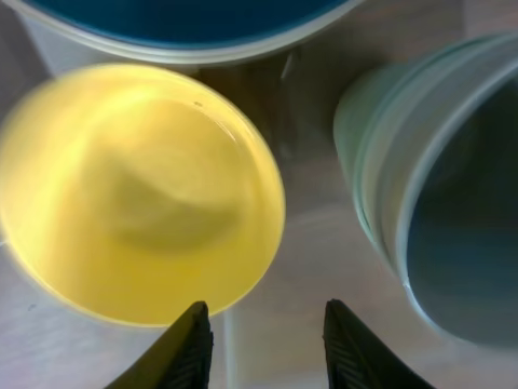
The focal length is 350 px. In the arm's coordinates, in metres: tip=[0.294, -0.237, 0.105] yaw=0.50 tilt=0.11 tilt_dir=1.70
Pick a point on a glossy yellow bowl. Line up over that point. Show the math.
Glossy yellow bowl: at (136, 193)
Where the gripper would land: (262, 190)
Offset right in the image ≈ -0.072 m
Offset up in the image ≈ -0.004 m
Image right, in the arm's axes = (cos(yaw), sin(yaw)) = (cos(0.50), sin(0.50)) = (0.878, 0.479)
Image up, in the arm's axes = (-sin(yaw), cos(yaw)) = (-0.479, 0.878)
Move = offset right × image right + offset up × image up = -0.072 × (0.878, 0.479) + (-0.004) × (-0.479, 0.878) = (-0.061, -0.038) m
Goal = tip + move = (0.294, -0.237) + (-0.061, -0.038) = (0.233, -0.275) m
Distance to move = √((-0.061)² + (-0.038)²) = 0.072 m
Lined up before the move (within 0.02 m)? 0.072 ≥ 0.02, so no
